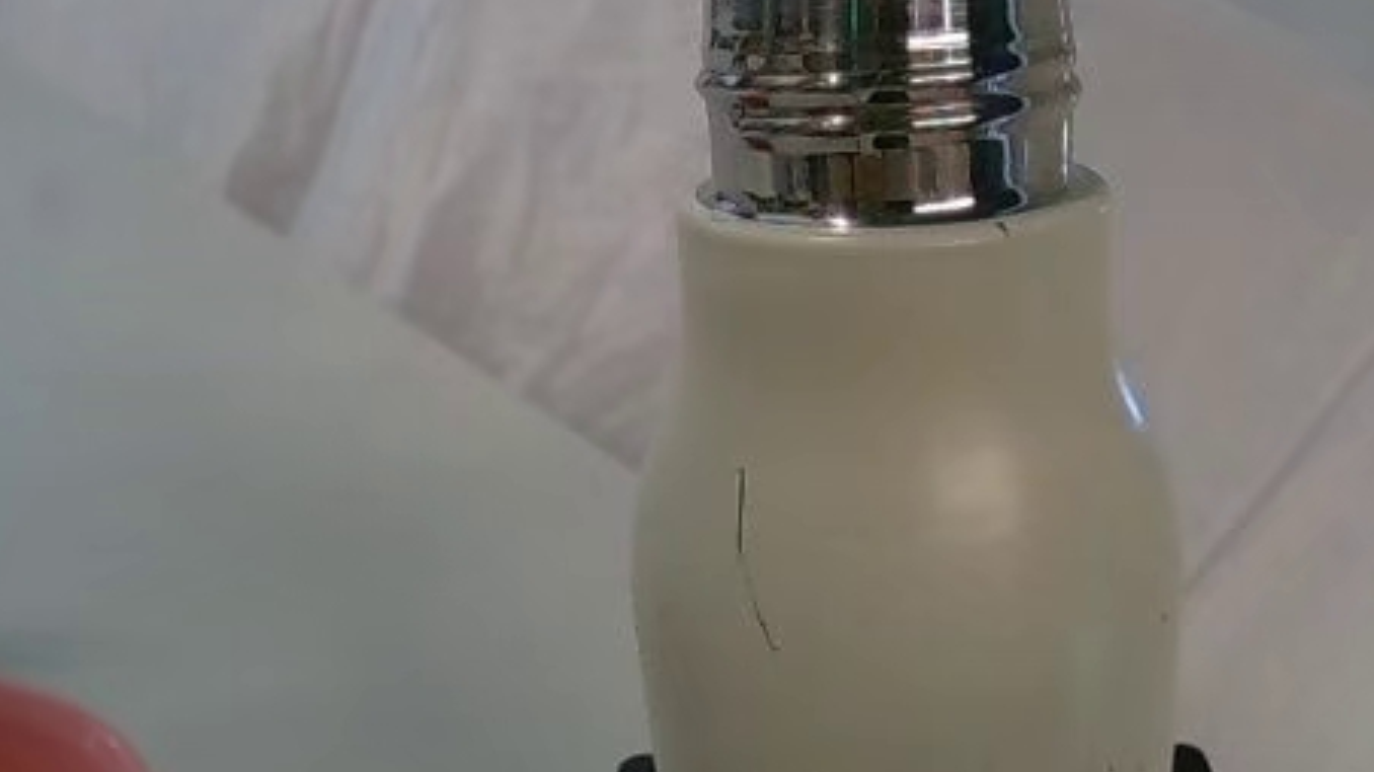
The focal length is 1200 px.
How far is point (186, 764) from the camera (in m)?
0.308
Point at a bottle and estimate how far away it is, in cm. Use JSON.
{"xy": [907, 572], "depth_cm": 11.8}
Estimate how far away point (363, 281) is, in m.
0.684
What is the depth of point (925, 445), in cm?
11.7
